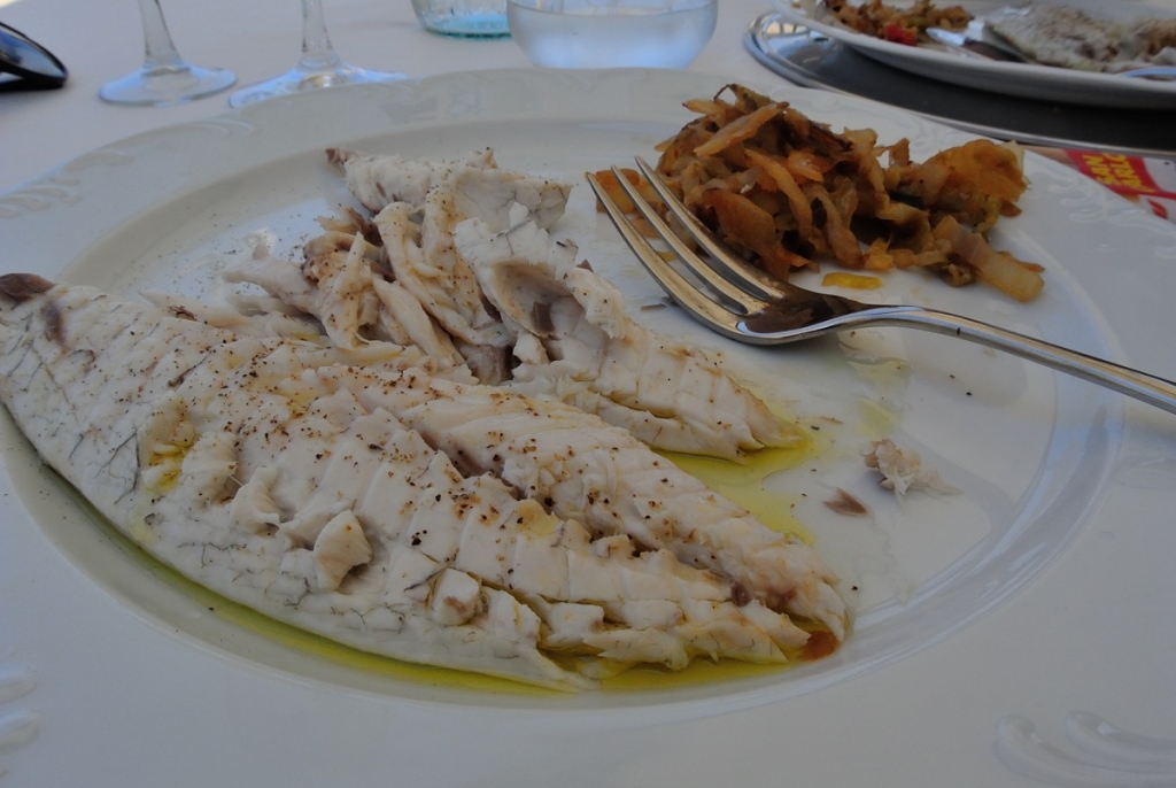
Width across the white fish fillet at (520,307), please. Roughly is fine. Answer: 2 inches
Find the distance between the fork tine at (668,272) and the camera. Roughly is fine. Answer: 10 inches
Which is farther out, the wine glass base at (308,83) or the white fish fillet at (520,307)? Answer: The wine glass base
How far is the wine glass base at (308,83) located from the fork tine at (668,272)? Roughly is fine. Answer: 7 inches
